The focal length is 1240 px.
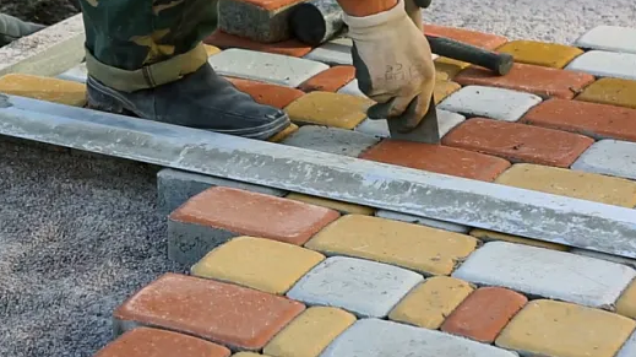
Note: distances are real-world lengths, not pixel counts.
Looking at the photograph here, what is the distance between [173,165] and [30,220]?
275 mm

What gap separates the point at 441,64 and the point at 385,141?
46cm

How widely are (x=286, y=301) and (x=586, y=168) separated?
715mm

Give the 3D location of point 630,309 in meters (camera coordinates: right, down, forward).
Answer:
(0.43, 0.18, 1.75)

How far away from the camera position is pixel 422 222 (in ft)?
6.53

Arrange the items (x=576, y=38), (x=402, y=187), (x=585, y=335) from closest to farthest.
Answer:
(x=585, y=335), (x=402, y=187), (x=576, y=38)

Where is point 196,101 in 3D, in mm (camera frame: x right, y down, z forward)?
(-229, -146, 2325)

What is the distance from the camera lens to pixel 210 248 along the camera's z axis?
1.96 meters

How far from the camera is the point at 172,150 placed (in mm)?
2167

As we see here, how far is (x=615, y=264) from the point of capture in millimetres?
1863

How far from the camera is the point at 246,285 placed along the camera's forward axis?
1792mm

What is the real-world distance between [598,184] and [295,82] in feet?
2.46

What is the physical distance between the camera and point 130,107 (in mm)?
2375

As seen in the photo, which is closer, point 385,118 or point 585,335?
point 585,335

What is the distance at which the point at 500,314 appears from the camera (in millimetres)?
1725

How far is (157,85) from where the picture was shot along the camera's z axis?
2.34 metres

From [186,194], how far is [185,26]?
0.36 meters

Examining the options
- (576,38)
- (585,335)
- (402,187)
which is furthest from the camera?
(576,38)

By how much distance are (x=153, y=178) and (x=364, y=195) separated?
472 mm

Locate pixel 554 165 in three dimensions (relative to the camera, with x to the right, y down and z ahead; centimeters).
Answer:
(42, -2, 222)

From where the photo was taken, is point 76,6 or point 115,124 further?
point 76,6

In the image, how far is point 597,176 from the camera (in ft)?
7.06

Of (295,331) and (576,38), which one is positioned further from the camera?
(576,38)
